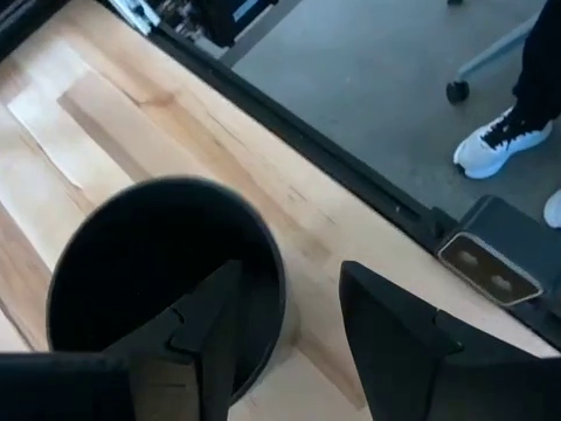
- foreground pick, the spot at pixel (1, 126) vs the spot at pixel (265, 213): the spot at pixel (265, 213)
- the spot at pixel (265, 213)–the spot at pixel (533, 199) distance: 111.4 cm
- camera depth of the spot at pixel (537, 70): 94.5 cm
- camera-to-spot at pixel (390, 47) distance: 135.6 cm
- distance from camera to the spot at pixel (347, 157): 25.6 cm
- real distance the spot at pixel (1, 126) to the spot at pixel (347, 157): 30.1 cm
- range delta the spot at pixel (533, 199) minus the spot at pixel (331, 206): 85.0 cm
